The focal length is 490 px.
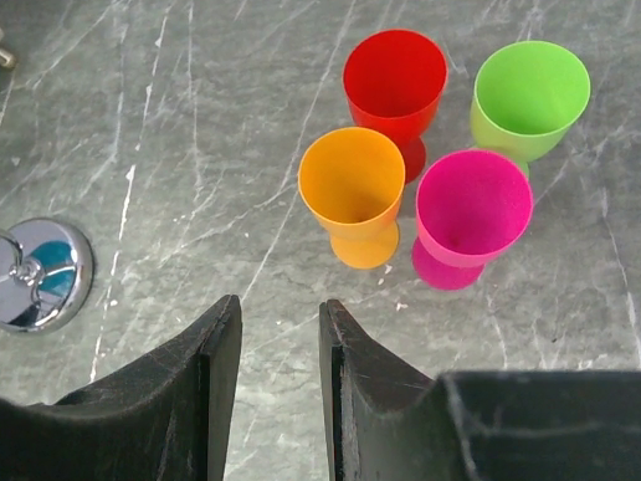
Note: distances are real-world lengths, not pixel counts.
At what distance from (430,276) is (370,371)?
0.441 m

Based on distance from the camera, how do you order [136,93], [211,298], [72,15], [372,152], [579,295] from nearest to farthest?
[372,152] < [579,295] < [211,298] < [136,93] < [72,15]

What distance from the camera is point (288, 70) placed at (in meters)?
0.613

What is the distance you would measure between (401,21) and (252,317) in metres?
0.402

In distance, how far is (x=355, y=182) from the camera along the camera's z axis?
0.452 metres

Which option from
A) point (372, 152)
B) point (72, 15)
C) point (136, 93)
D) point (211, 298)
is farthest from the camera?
point (72, 15)

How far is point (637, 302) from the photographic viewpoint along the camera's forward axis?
19.01 inches

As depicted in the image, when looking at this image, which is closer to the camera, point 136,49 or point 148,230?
point 148,230

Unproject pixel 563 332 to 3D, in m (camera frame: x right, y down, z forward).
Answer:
(0.237, 0.090, 0.485)

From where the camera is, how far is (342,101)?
59.0 cm

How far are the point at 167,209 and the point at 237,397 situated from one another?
0.238 metres

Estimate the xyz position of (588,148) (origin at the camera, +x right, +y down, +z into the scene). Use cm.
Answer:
(28.5, -9.8, 53.1)

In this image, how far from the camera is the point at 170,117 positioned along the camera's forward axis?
621 millimetres

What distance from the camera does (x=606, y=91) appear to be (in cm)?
54.5

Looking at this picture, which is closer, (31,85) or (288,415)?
(288,415)

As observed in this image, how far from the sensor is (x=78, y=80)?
66.0 centimetres

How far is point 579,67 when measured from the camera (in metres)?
0.381

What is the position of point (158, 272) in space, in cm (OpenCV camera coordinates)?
(-19.1, 3.8, 56.5)

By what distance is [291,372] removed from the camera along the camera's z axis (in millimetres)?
512

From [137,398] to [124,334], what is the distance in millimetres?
523

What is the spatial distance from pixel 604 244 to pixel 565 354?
0.120m

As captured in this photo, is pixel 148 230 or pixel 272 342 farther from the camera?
pixel 148 230

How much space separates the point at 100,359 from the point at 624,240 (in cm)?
57.7
